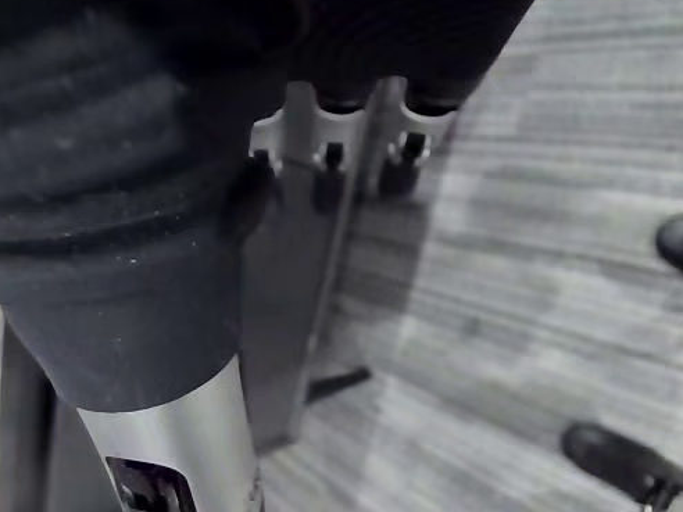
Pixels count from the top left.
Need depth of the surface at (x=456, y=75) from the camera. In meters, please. 0.089
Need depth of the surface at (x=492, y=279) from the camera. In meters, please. 0.693
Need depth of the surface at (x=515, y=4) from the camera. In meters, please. 0.074
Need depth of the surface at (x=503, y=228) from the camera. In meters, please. 0.686
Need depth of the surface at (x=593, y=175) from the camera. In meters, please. 0.618
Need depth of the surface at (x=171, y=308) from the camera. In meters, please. 0.058
